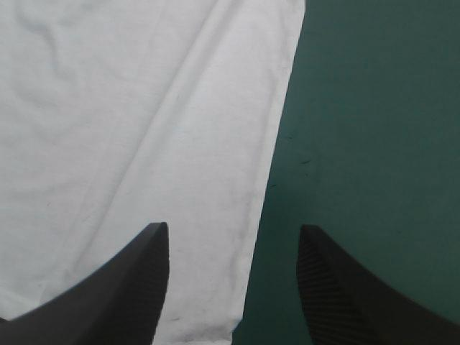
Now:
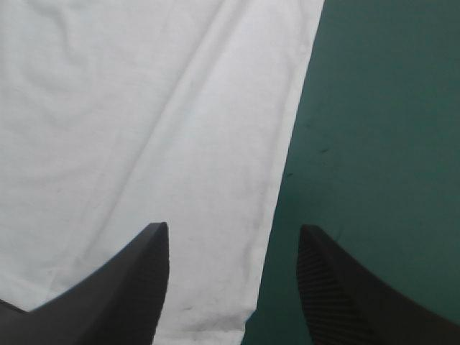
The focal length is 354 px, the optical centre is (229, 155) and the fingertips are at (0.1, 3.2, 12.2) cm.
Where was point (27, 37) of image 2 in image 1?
[17, 54]
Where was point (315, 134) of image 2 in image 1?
[297, 145]
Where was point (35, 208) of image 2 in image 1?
[25, 221]
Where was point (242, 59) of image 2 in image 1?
[226, 74]
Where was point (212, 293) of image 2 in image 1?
[199, 303]
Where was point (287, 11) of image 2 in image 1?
[269, 28]
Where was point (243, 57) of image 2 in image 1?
[227, 73]
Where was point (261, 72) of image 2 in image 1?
[244, 87]
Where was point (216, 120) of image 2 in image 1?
[202, 133]
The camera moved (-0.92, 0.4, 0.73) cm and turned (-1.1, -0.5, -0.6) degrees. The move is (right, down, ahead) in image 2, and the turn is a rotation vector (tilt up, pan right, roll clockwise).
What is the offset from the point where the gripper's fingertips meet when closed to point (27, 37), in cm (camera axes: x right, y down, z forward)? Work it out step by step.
Match in image 1: (17, 54)
Lens distortion: small
Corrected for the turn = (17, 54) rotated by (1.1, 0.5, 0.6) degrees = (21, 45)
Parallax in y = 45 - 37 = 8 px, too small to triangulate
Depth by eye ≈ 28.9 cm
Right of the camera ≈ -16.3 cm
Down from the camera ≈ -9.5 cm
From the fingertips = (right, down, depth) - fingertips = (-16.3, -9.5, 28.9) - (0.1, 3.2, 12.2) = (-16.4, -12.7, 16.7) cm
Is that point where the fingertips would close? no
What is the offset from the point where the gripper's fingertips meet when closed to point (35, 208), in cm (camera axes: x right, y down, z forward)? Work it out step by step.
Match in image 1: (25, 221)
Lens distortion: small
Corrected for the turn = (25, 221) rotated by (1.1, 0.5, 0.6) degrees = (29, 212)
Parallax in x = 29 - 35 = -6 px, too small to triangulate
Depth by eye ≈ 28.6 cm
Right of the camera ≈ -15.5 cm
Down from the camera ≈ 4.2 cm
From the fingertips = (right, down, depth) - fingertips = (-15.5, 4.2, 28.6) - (0.1, 3.2, 12.2) = (-15.6, 1.0, 16.4) cm
Is that point where the fingertips would close? no
